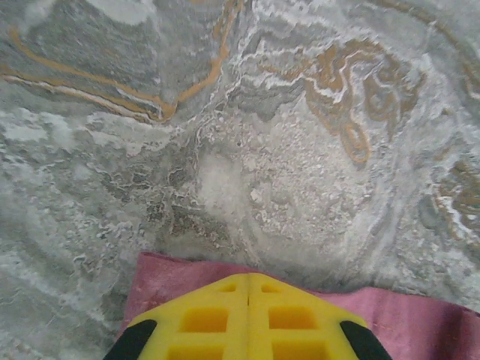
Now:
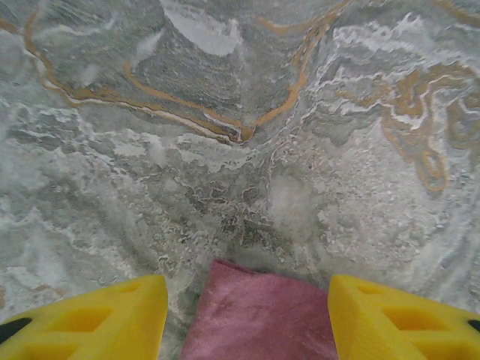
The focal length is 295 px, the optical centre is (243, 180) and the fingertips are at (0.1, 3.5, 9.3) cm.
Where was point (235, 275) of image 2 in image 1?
[166, 266]
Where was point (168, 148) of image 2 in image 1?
[76, 130]
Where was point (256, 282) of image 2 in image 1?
[191, 271]
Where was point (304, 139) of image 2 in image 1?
[231, 115]
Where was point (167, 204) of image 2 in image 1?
[80, 194]
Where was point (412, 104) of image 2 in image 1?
[333, 78]
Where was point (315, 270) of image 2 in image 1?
[253, 252]
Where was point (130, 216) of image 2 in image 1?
[32, 213]
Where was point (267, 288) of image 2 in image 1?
[203, 277]
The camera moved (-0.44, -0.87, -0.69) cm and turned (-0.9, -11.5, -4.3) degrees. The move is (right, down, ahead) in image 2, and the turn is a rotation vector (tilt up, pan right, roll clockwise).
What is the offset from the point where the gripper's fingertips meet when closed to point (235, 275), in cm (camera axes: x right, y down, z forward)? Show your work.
Match in image 1: (166, 266)
Lens distortion: small
Without the rotation = (166, 266) rotated by (0.9, 11.5, 4.3) degrees = (221, 255)
Parallax in y = 255 - 275 = -20 px
Pixels from centre = 255 - 180 = 75 px
Depth = (focal length * move down - pixels from centre * move ahead) / parallax = (295 * (-0.87) - 75 * (-0.69)) / (-20) = (-256.65 - (-51.75)) / (-20) = -204.9 / (-20) = 10.2 cm
Right of the camera = (x - centre x) * depth / focal length = (235 - 243) * 10.2 / 295 = -0.3 cm
Down from the camera = (y - centre y) * depth / focal length = (275 - 180) * 10.2 / 295 = 3.3 cm
Offset = (right, down, depth) - fingertips = (-0.3, 3.3, 10.2) - (0.1, 3.5, 9.3) = (-0.4, -0.2, 0.9) cm
Would the fingertips close on that exact spot? maybe
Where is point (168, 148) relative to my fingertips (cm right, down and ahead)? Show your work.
Match in image 1: (76, 130)
Lens distortion: small
Without the rotation = (76, 130) rotated by (0.9, 11.5, 4.3) degrees = (151, 120)
Parallax in y = 120 - 148 = -28 px
Pixels from centre = 120 - 180 = -60 px
Depth = (focal length * move down - pixels from centre * move ahead) / parallax = (295 * (-0.87) - (-60) * (-0.69)) / (-28) = (-256.65 - 41.4) / (-28) = -298.05 / (-28) = 10.6 cm
Right of the camera = (x - centre x) * depth / focal length = (168 - 243) * 10.6 / 295 = -2.7 cm
Down from the camera = (y - centre y) * depth / focal length = (148 - 180) * 10.6 / 295 = -1.1 cm
Offset = (right, down, depth) - fingertips = (-2.7, -1.1, 10.6) - (0.1, 3.5, 9.3) = (-2.8, -4.6, 1.3) cm
Would the fingertips close on that exact spot? no
